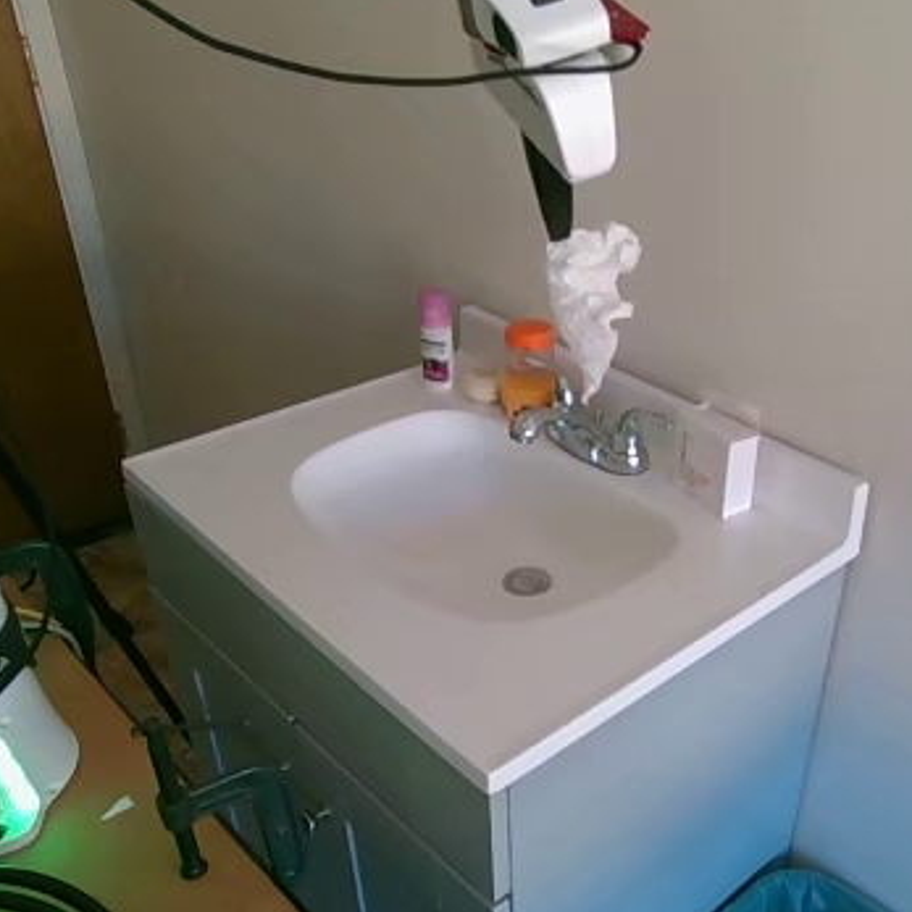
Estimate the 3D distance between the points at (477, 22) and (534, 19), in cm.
5.8
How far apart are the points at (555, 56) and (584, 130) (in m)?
0.05
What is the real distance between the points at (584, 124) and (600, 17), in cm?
6.4
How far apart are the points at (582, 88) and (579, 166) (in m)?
0.05
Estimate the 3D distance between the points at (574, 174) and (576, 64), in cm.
6.8
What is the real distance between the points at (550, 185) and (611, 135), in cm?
10.9
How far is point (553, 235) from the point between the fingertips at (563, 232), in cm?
1.5
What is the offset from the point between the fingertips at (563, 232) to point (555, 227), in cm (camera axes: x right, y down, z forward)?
-0.6, 0.1, -1.7
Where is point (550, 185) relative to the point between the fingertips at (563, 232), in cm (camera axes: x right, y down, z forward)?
-0.8, -2.0, -5.2
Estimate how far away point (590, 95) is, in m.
0.67
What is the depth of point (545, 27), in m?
0.64
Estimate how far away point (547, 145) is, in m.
0.71
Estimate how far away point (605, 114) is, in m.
0.68
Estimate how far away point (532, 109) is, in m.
0.72
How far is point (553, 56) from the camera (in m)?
0.65
